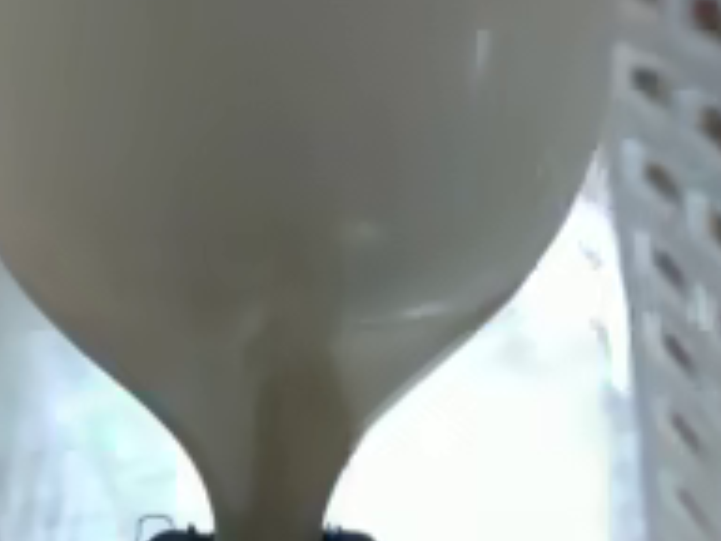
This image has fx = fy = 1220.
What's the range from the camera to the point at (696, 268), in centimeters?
16.3

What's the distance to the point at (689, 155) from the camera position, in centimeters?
15.4

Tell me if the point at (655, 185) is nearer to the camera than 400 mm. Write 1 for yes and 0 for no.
1

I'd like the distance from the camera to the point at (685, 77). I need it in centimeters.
14.9

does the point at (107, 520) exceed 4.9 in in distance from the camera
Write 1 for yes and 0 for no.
1

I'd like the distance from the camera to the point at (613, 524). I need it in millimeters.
202

